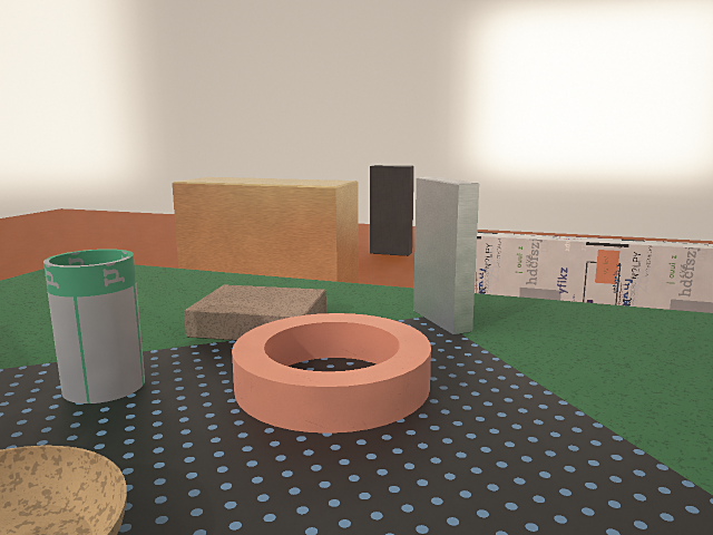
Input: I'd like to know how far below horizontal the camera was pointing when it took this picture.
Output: Around 14°.
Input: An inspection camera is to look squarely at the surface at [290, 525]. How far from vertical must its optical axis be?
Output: Around 0°.
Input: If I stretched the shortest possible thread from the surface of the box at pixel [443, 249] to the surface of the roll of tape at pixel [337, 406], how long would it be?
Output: Around 5.7cm.
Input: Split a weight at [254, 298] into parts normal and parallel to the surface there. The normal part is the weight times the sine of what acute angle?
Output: Around 90°.
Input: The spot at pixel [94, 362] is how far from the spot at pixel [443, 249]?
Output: Around 23.3cm.
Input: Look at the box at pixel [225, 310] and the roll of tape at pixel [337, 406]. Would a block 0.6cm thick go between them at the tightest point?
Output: Yes.
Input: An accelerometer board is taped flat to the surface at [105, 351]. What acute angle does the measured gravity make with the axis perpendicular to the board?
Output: Around 90°.
